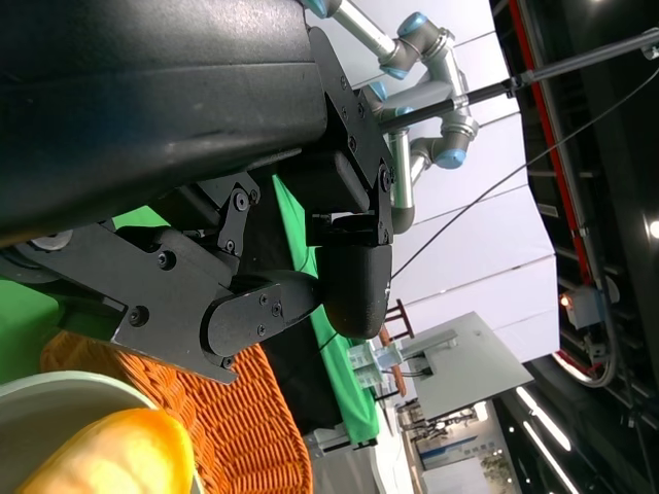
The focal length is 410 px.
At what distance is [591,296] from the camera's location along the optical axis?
407.0 cm

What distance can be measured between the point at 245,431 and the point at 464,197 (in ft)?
6.26

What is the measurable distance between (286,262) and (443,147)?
3.456 feet

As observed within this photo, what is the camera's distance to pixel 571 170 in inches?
151.89

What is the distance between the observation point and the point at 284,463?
438mm

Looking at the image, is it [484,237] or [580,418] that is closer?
[484,237]

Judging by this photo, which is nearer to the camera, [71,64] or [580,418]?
[71,64]

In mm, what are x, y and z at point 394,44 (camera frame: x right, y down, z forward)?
(229, -794, 1564)

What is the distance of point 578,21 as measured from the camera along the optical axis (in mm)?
3161

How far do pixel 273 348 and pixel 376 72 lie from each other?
144.2cm

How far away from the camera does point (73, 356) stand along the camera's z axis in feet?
0.85

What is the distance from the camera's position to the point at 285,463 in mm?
438

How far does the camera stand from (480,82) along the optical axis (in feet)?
6.31

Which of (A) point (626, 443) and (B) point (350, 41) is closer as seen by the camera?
(B) point (350, 41)

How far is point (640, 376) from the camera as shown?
12.629 ft

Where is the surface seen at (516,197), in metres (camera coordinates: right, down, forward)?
(0.947, -0.269, 2.111)

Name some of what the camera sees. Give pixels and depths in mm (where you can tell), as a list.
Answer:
- basket [238,422]: 428 mm
- large bread [114,457]

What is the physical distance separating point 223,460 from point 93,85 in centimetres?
43.8
